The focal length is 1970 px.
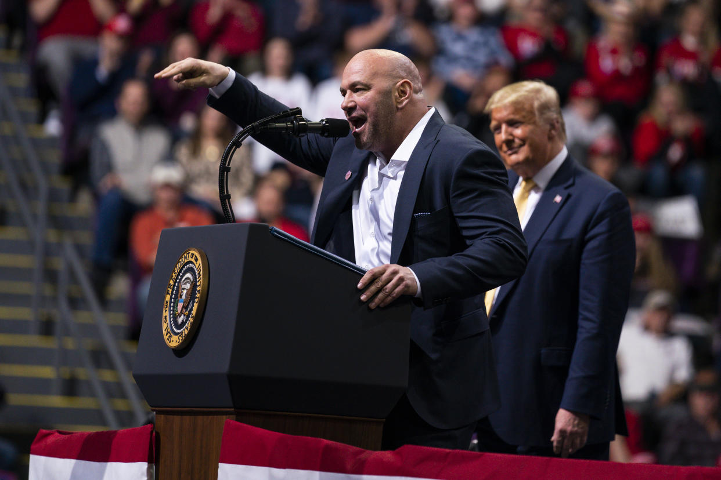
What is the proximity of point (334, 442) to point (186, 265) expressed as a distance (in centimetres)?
62

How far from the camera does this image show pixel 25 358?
1278cm

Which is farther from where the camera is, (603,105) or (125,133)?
(603,105)

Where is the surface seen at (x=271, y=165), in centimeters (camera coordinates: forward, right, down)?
(1540, -69, -58)

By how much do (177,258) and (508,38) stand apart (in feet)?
45.8

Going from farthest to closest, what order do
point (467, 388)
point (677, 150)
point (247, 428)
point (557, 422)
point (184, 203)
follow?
point (677, 150)
point (184, 203)
point (557, 422)
point (467, 388)
point (247, 428)

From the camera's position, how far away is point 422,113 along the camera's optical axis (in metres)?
5.46

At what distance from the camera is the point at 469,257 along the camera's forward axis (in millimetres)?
4754

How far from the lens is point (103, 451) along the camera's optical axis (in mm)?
5059

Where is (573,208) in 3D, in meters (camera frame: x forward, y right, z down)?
(6.63, 0.71, -0.11)

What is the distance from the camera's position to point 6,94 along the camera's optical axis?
14297 millimetres

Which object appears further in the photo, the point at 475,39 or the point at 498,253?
the point at 475,39

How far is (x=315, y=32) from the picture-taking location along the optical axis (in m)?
17.6

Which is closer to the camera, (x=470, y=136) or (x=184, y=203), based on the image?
(x=470, y=136)

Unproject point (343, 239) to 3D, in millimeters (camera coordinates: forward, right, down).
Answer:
(5488, -48, -1)

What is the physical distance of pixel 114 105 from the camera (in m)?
15.2

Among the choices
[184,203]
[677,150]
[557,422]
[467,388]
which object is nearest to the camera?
[467,388]

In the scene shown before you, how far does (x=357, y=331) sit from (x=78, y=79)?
10753 millimetres

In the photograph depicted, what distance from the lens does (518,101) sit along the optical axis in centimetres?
675

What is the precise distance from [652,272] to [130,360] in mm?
4430

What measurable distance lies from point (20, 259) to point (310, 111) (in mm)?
3299

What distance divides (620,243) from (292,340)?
95.3 inches

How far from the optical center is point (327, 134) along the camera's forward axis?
507 centimetres
